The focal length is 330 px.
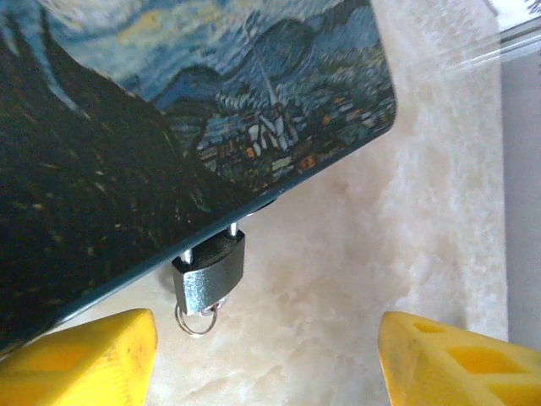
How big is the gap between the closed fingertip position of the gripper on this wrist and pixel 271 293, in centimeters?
9.6

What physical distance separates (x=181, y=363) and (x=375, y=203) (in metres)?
0.184

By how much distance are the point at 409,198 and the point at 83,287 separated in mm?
289

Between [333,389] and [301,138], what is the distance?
185 mm

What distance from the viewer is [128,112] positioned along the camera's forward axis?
70 mm

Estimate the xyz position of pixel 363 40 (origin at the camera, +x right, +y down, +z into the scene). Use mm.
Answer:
(37, -63, 126)

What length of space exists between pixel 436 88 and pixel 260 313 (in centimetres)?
31.4

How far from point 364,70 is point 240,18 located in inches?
2.22

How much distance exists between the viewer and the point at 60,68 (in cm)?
6.2

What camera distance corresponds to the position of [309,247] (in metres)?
0.211

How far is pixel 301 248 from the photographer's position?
0.678ft

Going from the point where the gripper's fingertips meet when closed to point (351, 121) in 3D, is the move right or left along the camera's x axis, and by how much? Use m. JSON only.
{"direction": "right", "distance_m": 0.030}

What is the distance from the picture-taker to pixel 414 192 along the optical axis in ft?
1.005

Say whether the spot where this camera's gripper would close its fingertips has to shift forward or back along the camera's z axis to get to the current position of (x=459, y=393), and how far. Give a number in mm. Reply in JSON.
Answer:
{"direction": "back", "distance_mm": 36}

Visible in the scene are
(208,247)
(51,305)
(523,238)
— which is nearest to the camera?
(51,305)

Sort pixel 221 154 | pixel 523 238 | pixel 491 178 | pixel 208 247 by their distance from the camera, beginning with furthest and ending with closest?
pixel 523 238 → pixel 491 178 → pixel 208 247 → pixel 221 154

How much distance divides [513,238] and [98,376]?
63.8cm

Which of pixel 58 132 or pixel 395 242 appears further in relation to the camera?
pixel 395 242

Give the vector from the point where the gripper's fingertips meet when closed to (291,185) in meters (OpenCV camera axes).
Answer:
(0.007, -0.040, 0.005)

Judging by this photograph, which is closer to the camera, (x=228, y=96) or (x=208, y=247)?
(x=228, y=96)

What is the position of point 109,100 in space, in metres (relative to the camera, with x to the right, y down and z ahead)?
(-0.032, -0.022, 0.067)

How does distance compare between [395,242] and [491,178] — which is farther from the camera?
[491,178]

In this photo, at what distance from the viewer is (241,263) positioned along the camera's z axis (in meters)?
0.143

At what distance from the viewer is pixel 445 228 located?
0.346 meters

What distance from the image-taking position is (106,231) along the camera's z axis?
6.7cm

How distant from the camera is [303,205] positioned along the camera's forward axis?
210mm

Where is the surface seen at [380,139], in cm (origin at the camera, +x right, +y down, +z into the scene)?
(9.6, -5.4, 27.5)
